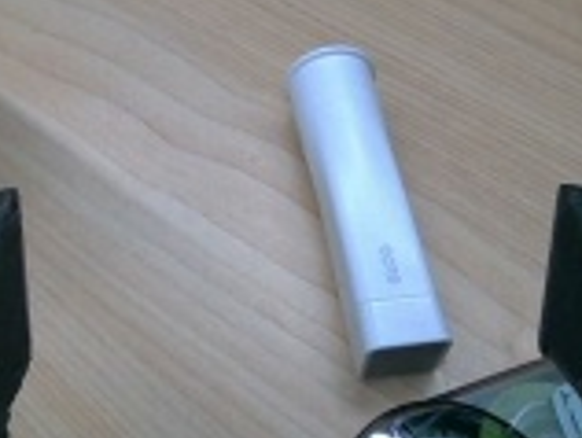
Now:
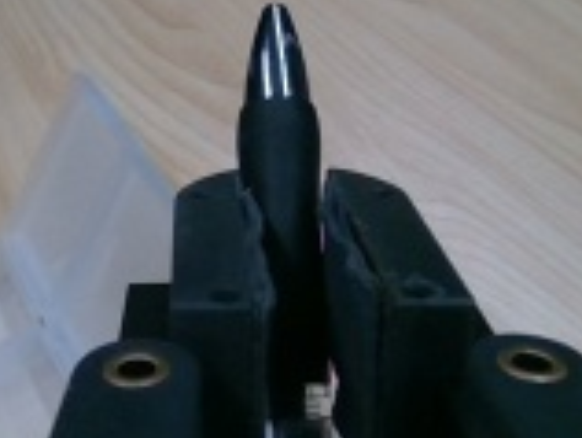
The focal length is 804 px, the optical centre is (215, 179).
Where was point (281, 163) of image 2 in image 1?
moved
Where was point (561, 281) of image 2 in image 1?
out of view
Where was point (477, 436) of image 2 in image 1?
on the gripper
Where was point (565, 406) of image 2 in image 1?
on the gripper
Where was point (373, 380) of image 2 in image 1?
on the gripper
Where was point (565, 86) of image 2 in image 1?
out of view
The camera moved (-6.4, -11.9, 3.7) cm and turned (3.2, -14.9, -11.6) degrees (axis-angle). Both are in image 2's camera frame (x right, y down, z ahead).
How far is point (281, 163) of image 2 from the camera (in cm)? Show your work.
Match in image 1: it moved, so can't triangulate
Depth by eye ≈ 9.7 cm
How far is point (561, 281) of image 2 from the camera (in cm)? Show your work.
Match in image 1: out of view, so can't triangulate
Depth by eye ≈ 27.4 cm
